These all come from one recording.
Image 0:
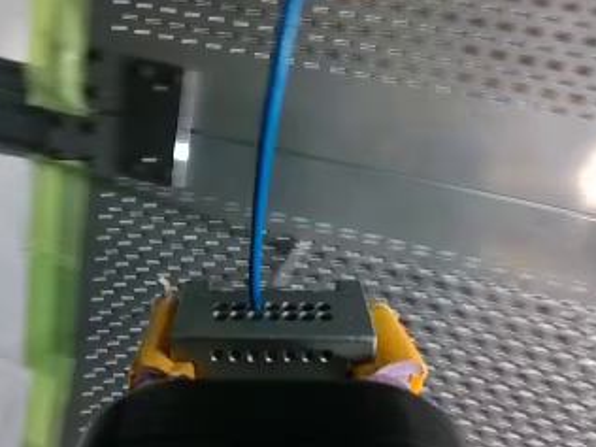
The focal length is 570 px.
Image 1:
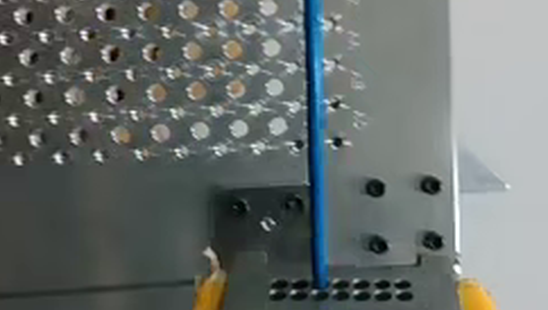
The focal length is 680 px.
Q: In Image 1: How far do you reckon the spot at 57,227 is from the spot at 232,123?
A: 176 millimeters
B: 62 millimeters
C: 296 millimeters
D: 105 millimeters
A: D
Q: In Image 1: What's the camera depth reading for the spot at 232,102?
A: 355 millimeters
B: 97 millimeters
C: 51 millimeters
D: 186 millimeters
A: A
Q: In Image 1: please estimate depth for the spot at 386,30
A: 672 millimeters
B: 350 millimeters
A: B
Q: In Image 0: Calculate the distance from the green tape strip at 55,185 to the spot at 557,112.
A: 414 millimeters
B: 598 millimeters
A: A
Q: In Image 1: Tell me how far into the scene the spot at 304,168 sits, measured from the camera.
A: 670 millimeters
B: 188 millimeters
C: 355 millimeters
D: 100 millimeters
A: C
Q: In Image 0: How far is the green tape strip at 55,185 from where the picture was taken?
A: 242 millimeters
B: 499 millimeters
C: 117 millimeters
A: B
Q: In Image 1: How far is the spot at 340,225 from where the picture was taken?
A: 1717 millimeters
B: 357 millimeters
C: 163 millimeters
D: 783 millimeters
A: B
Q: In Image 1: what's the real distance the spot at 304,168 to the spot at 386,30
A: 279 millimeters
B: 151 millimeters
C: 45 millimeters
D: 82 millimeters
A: D
